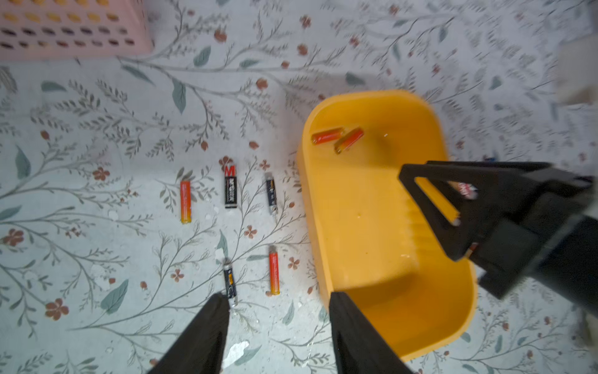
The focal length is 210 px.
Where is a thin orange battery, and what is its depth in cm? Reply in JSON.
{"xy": [347, 141], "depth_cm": 26.4}
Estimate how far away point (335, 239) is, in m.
0.252
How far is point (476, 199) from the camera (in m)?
0.133
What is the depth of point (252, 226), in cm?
24.5
